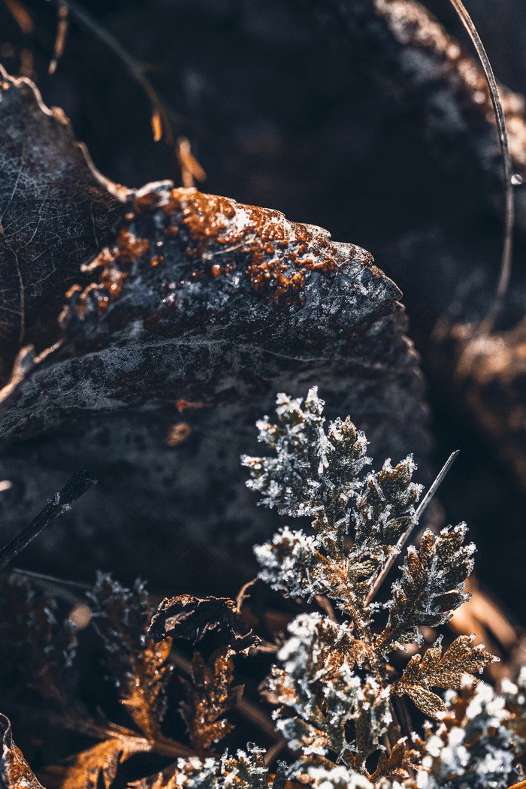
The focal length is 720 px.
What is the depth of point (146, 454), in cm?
13.1
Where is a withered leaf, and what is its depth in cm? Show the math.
Pixel: (132, 652)
Opposite edges: (109, 577), (156, 736)
Size in the image = √((156 - 109)² + (736 - 577)²) = 166 px
Actual size ≈ 2.6 cm
Depth = focal length × actual size / size in the image = 720 × 2.6 / 166 = 11.3 cm
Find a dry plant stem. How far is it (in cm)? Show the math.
Pixel: (412, 525)
Opposite edges: (367, 604), (457, 450)
Size in the image = √((457 - 367)² + (604 - 450)²) = 178 px
Actual size ≈ 2.8 cm
Depth = focal length × actual size / size in the image = 720 × 2.8 / 178 = 11.3 cm
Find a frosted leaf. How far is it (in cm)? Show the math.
Pixel: (307, 462)
Opposite edges: (285, 394), (340, 538)
Size in the image = √((340 - 285)² + (538 - 394)²) = 154 px
Actual size ≈ 2.2 cm
Depth = focal length × actual size / size in the image = 720 × 2.2 / 154 = 10.3 cm
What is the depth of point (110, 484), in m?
0.132
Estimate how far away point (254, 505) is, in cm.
13.4
